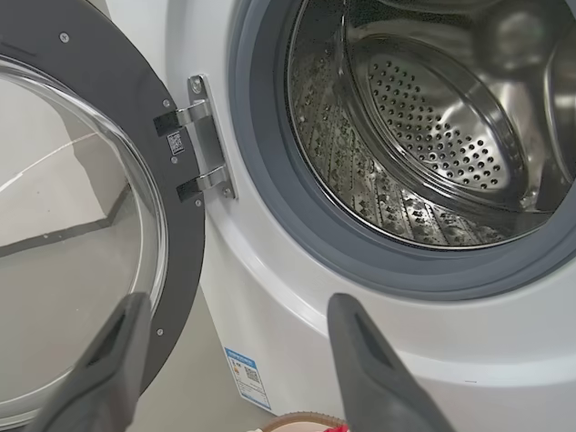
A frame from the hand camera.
1. need distance the surface at <420, 30> to the surface at <3, 182>
507 mm
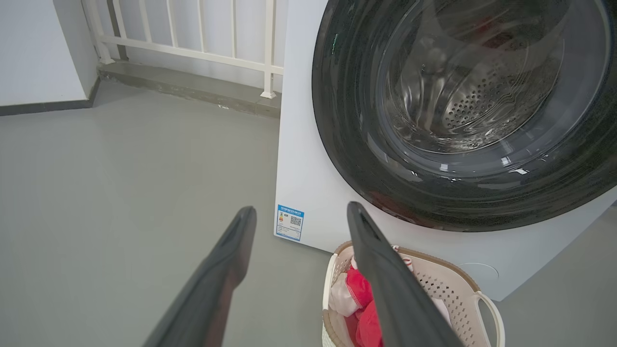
2. need distance the door at <462, 121> to the surface at <338, 331>
374 mm
